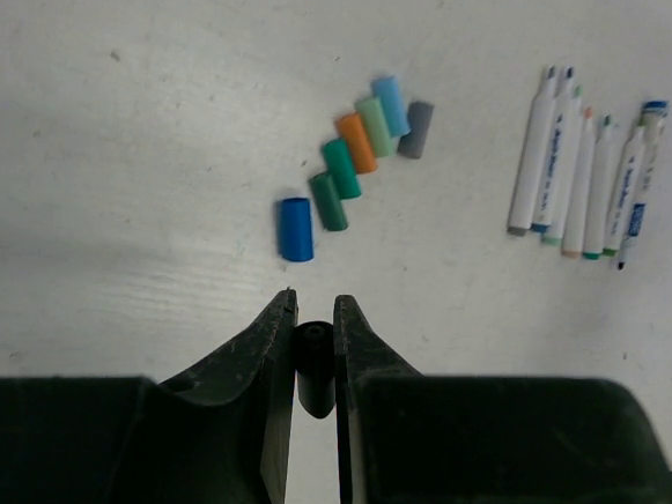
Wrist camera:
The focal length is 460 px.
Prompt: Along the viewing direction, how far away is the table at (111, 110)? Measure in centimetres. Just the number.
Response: 18.5

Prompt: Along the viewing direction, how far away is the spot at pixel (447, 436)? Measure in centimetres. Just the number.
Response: 3.1

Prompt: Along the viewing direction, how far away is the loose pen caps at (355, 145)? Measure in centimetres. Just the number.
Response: 23.4

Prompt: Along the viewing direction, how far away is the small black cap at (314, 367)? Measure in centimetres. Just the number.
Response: 13.4

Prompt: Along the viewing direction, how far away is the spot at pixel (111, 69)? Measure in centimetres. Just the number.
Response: 18.1

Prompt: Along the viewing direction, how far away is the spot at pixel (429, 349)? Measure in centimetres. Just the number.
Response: 31.0

